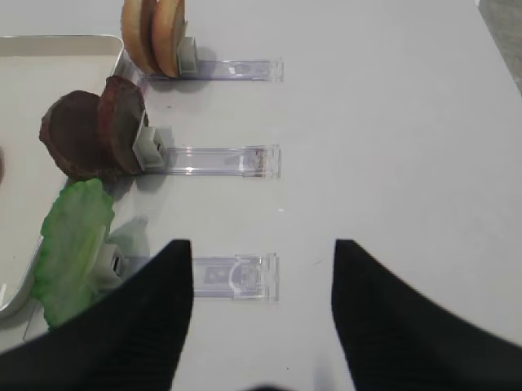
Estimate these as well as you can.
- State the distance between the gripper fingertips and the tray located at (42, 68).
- About 441 mm straight-line.
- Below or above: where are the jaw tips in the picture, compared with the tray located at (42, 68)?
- In the picture, the jaw tips are below the tray located at (42, 68).
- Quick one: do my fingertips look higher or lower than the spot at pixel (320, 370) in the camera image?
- In the camera image, the fingertips appear higher than the spot at pixel (320, 370).
